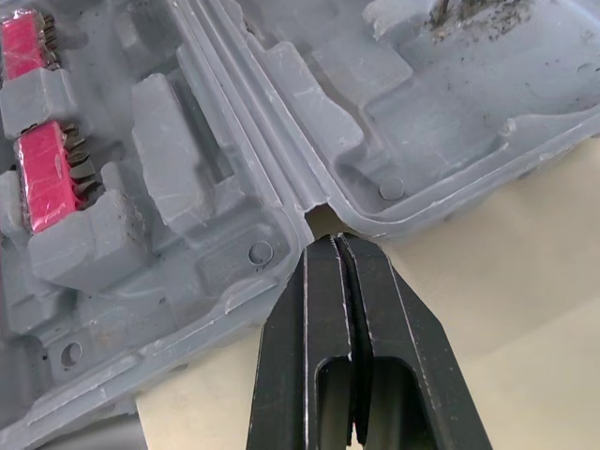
The direct distance between the surface at <58, 372> and the surface at <559, 238> works out to 15.5 centimeters.
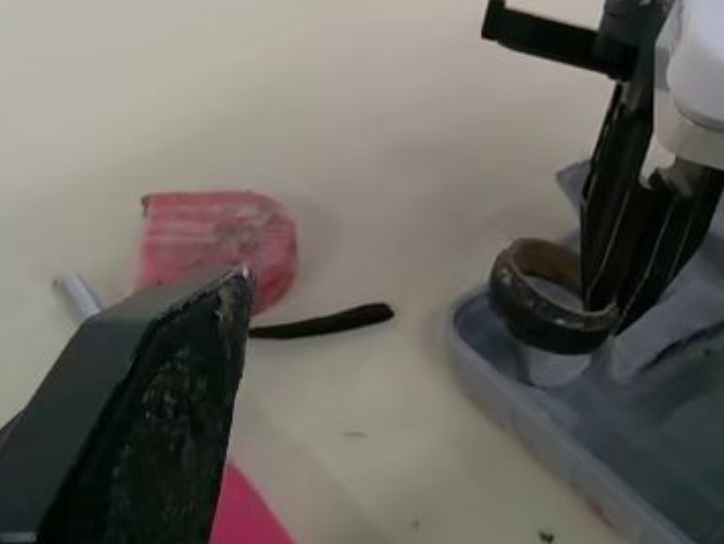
The direct distance between the surface at <514, 504> and the surface at <611, 174> works out to 9.6 centimeters.
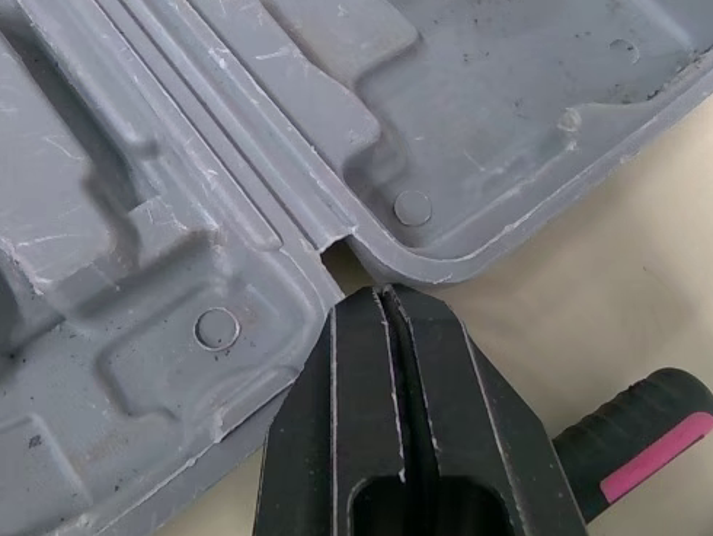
The direct distance between the surface at <431, 321> and the surface at <514, 160> works out to 6.1 centimeters.
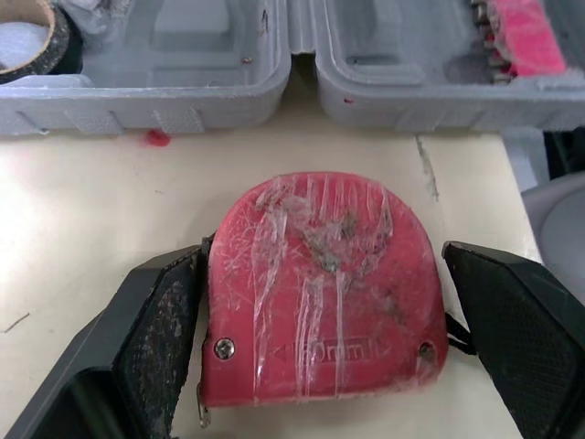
The direct distance between the surface at <440, 419> and the surface at <89, 17> works out to 15.4 centimeters.
